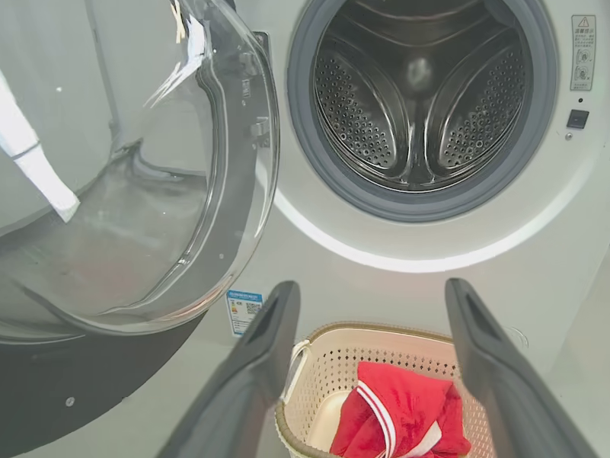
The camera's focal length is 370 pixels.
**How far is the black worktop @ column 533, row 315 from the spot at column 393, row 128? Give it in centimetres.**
black worktop not visible

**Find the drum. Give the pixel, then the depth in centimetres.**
column 419, row 88, 74.8 cm

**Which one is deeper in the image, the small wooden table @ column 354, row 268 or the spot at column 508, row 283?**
no small wooden table in view

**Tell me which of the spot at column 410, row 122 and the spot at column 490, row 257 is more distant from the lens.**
the spot at column 410, row 122

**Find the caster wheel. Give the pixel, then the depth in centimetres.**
no caster wheel in this image

